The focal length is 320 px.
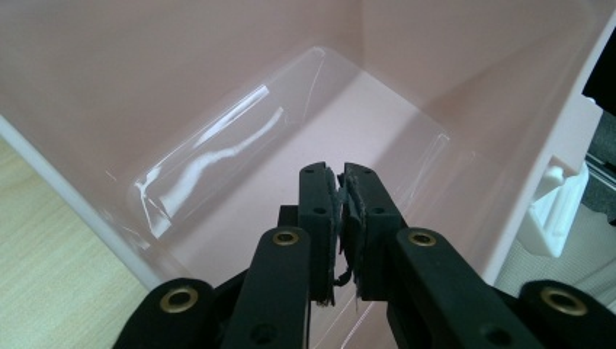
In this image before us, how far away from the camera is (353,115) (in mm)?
246

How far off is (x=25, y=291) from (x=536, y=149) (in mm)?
238

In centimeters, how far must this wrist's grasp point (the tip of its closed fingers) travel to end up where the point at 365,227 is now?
3.5

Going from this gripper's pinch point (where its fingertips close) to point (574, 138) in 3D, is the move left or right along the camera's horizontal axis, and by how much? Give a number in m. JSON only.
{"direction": "right", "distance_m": 0.070}

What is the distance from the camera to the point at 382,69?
256 millimetres

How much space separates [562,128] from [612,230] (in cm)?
32.8

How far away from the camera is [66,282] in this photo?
168 millimetres

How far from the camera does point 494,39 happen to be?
0.187 metres

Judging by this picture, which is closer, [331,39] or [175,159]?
[175,159]

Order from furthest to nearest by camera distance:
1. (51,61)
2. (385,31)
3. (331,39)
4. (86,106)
1. (331,39)
2. (385,31)
3. (86,106)
4. (51,61)

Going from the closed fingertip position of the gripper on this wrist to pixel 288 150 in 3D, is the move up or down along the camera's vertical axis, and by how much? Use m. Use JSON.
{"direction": "up", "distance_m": 0.025}

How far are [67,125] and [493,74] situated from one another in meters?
0.238

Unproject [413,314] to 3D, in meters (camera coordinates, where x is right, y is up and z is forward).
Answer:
(0.022, -0.030, 0.067)

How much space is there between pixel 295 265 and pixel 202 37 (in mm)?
158

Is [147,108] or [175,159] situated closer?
[147,108]

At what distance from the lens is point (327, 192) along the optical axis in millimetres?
91

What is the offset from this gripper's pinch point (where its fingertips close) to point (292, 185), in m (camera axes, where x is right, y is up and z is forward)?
(-0.020, 0.000, 0.099)

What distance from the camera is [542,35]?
16.8cm

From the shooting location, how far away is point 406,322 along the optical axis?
0.223 ft

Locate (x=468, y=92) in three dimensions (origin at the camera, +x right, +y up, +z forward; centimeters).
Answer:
(11.2, 5.7, 21.9)

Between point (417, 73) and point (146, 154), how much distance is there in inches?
7.86

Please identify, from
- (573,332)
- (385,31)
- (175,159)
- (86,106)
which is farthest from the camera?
(385,31)

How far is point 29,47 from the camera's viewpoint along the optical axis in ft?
0.367

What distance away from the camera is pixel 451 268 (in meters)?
0.061

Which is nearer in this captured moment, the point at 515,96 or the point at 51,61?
the point at 51,61

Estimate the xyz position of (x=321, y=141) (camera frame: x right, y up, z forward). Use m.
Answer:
(0.010, 0.024, 0.231)

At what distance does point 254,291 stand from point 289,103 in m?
0.199
